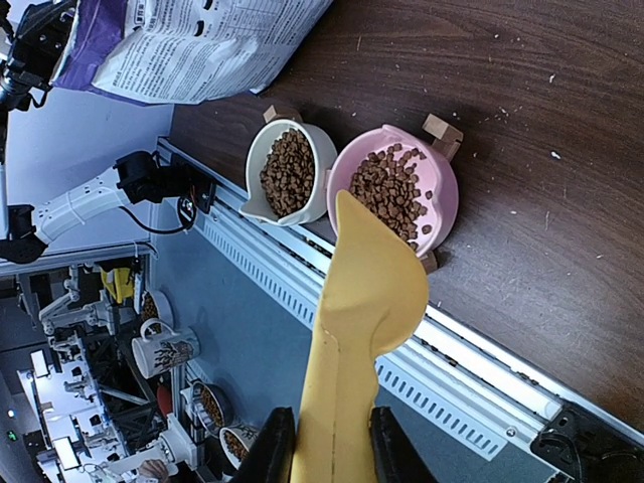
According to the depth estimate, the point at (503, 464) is 288 millimetres from the camera.
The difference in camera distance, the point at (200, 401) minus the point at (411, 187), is 378 millimetres.
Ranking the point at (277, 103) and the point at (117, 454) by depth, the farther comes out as the point at (117, 454).
